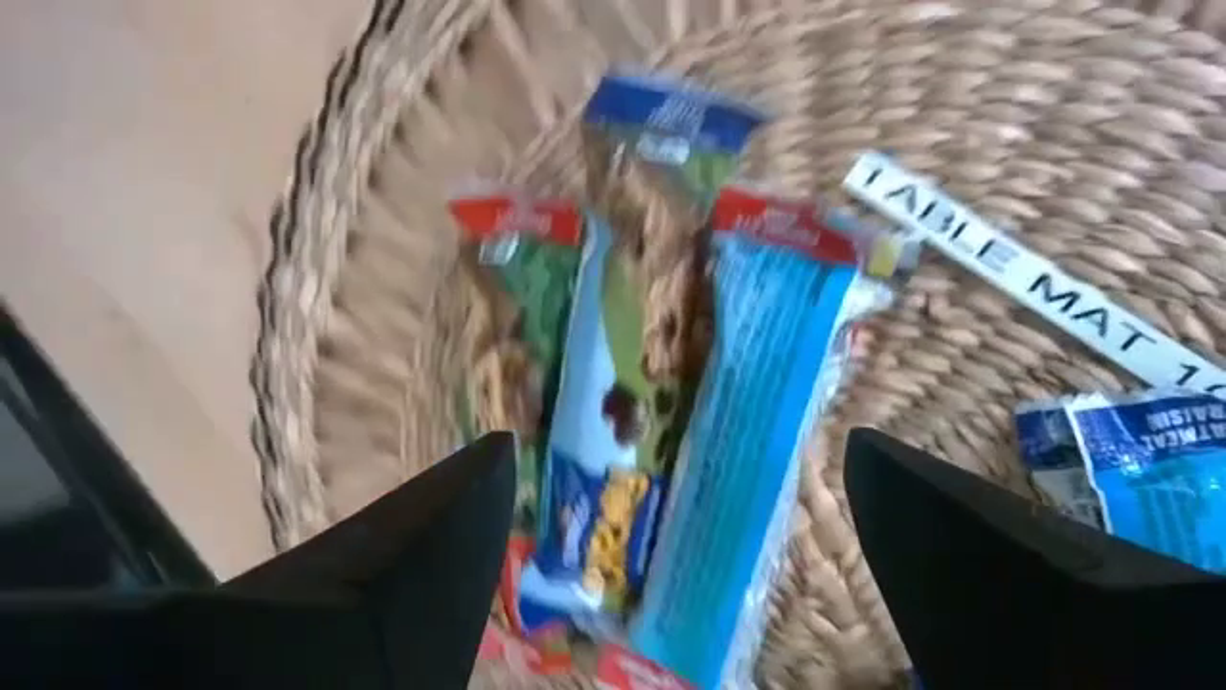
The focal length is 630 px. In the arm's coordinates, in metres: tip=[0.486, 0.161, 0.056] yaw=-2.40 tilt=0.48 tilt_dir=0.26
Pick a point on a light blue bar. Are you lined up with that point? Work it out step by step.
Light blue bar: at (757, 422)
Going straight down, the gripper lands at: (730, 416)
Gap right in the image: about 0.006 m
Gap up in the image: about -0.001 m
Image right, in the arm's axes = (cos(yaw), sin(yaw)) = (cos(-2.40), sin(-2.40)) = (-0.737, -0.675)
Image up, in the arm's axes = (-sin(yaw), cos(yaw)) = (0.675, -0.737)
Move = gap right * image right + gap up * image up = 0.006 * (-0.737, -0.675) + (-0.001) * (0.675, -0.737) = (-0.005, -0.003) m
Target = tip + move = (0.486, 0.161) + (-0.005, -0.003) = (0.481, 0.158) m
Length of the move = sqrt((-0.005)^2 + (-0.003)^2) = 0.006 m
Lined up (within 0.02 m)? 0.006 < 0.02, so yes
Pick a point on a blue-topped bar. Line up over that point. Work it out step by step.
Blue-topped bar: at (642, 271)
Going straight down, the gripper lands at: (730, 416)
Gap right in the image: about -0.020 m
Gap up in the image: about 0.030 m
Image right, in the arm's axes = (cos(yaw), sin(yaw)) = (cos(-2.40), sin(-2.40)) = (-0.737, -0.675)
Image up, in the arm's axes = (-sin(yaw), cos(yaw)) = (0.675, -0.737)
Move = gap right * image right + gap up * image up = -0.020 * (-0.737, -0.675) + 0.030 * (0.675, -0.737) = (0.035, -0.009) m
Target = tip + move = (0.486, 0.161) + (0.035, -0.009) = (0.521, 0.152) m
Length of the move = sqrt(0.035^2 + (-0.009)^2) = 0.036 m
Lined up to begin with (within 0.02 m)? 0.036 >= 0.02, so no
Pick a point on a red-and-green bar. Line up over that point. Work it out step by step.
Red-and-green bar: at (514, 365)
Going straight down, the gripper lands at: (730, 416)
Gap right in the image: about -0.053 m
Gap up in the image: about 0.007 m
Image right, in the arm's axes = (cos(yaw), sin(yaw)) = (cos(-2.40), sin(-2.40)) = (-0.737, -0.675)
Image up, in the arm's axes = (-sin(yaw), cos(yaw)) = (0.675, -0.737)
Move = gap right * image right + gap up * image up = -0.053 * (-0.737, -0.675) + 0.007 * (0.675, -0.737) = (0.044, 0.031) m
Target = tip + move = (0.486, 0.161) + (0.044, 0.031) = (0.530, 0.192) m
Length of the move = sqrt(0.044^2 + 0.031^2) = 0.054 m
Lined up to begin with (within 0.02 m)? 0.054 >= 0.02, so no
